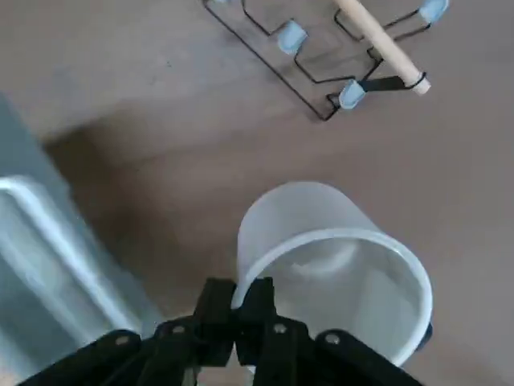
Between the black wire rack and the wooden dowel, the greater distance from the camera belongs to the black wire rack.
